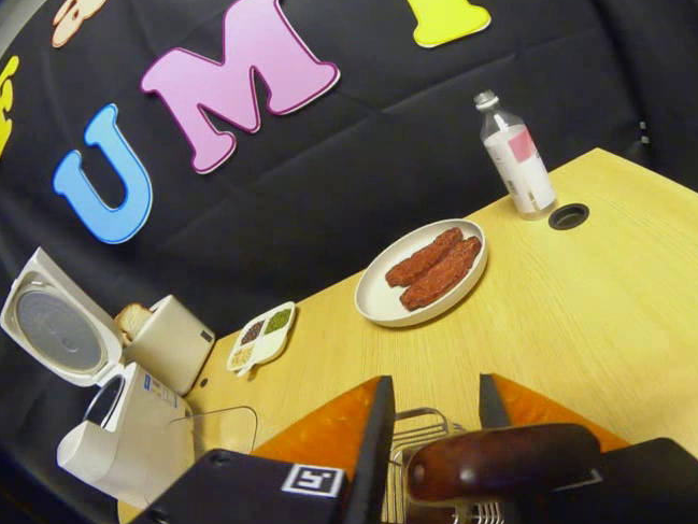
What's the depth of the point at (629, 83) in this frame (cm)? Return JSON. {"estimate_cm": 45}
Estimate how far from the lens the point at (354, 451) is. Measure in cm. Return JSON. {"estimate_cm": 9}
Depth to the point at (525, 344), please. Measure in cm. Return JSON. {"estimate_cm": 26}
Is the point at (653, 150) at less than 90 cm from the camera? Return JSON. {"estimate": true}
how far away is the point at (288, 142) from the camera in this shot
Measure in cm. Return JSON. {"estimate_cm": 60}
How much more distant from the viewpoint is the point at (450, 104) than the point at (274, 388) (cm)? Return JSON. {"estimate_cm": 9}
